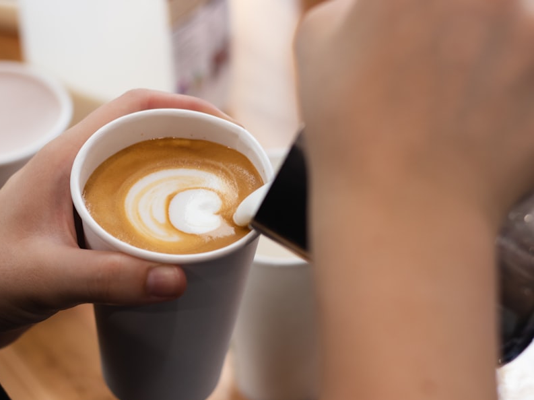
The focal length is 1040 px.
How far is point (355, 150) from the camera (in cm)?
37.9
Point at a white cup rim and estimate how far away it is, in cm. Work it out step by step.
Position in the image: (153, 254)
Edge pixels: (72, 193), (270, 179)
Size in the image = √((270 - 72)² + (193 - 179)²) = 198 px
Real size ≈ 8.5 cm
Depth = focal length · real size / size in the image = 1040 · 8.5 / 198 = 44.6 cm
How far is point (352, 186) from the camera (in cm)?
37.9
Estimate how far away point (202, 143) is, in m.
0.50
